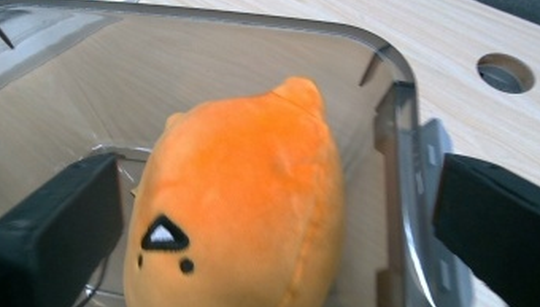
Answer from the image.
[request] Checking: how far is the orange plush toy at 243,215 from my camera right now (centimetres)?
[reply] Approximately 14.1 centimetres
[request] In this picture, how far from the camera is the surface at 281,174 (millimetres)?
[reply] Approximately 155 millimetres
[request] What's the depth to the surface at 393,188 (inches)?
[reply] Approximately 5.4 inches
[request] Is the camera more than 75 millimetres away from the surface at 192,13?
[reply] Yes
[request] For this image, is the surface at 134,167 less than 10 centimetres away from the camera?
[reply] No
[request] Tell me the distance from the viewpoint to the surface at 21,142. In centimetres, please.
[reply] Approximately 28.0 centimetres
